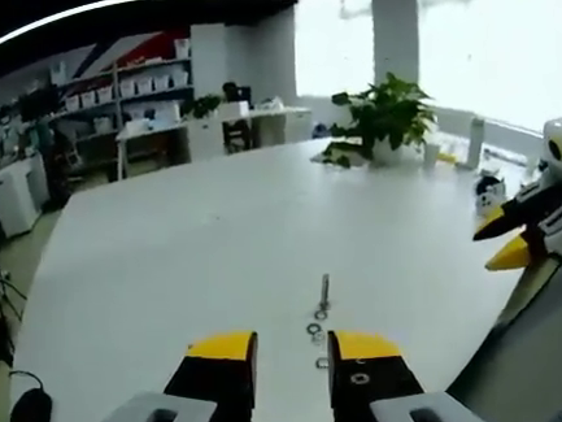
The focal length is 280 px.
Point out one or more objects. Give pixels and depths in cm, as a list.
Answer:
- potted plant (382,117): 88.7 cm
- stud (325,295): 36.4 cm

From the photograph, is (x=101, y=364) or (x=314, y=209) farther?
(x=314, y=209)

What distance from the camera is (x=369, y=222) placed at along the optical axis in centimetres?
59.6

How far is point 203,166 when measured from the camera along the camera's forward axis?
109.2 cm

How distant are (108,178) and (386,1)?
4.35 metres

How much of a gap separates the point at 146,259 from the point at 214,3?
5.69 meters

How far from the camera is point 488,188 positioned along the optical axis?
2.052 ft

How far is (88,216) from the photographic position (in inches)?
28.00

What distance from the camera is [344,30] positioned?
3024mm

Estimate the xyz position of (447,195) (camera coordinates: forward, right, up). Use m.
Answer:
(0.713, 0.494, 0.047)

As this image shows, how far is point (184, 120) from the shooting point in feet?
10.30

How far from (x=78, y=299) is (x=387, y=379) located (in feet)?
1.72

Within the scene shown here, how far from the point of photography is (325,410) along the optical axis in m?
0.23

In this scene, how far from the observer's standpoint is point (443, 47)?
1.97 m

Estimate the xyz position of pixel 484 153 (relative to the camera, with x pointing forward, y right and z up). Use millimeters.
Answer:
(1214, 1143, 323)

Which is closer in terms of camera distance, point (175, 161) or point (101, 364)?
point (101, 364)

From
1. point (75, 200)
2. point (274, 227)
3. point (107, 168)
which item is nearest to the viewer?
point (274, 227)

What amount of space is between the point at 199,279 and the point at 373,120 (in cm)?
78.8
